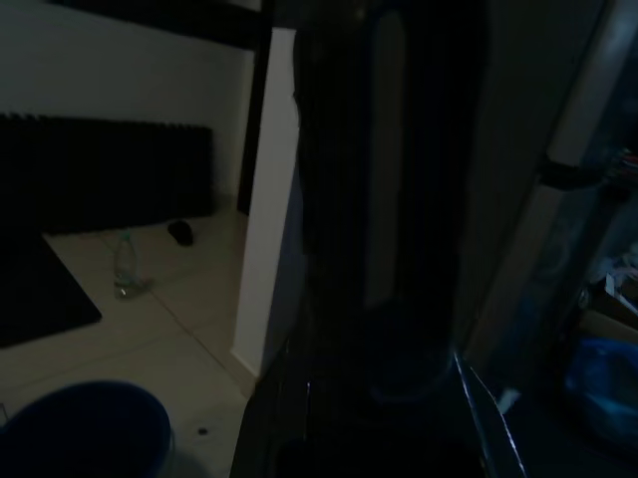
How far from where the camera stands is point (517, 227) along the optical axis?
77.5 cm

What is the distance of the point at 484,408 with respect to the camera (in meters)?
0.07

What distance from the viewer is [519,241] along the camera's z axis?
77.8 centimetres

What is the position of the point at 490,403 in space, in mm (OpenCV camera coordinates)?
(30, 30, 72)

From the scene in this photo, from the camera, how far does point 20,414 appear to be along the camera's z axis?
2.423ft

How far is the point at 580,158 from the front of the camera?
71.2 cm

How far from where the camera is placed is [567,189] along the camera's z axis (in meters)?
0.74

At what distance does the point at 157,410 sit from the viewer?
81.0 centimetres

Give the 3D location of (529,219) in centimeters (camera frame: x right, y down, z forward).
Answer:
(39.3, -3.1, 76.2)

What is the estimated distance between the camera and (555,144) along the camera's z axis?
2.365 ft

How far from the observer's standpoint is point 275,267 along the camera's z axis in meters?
1.06
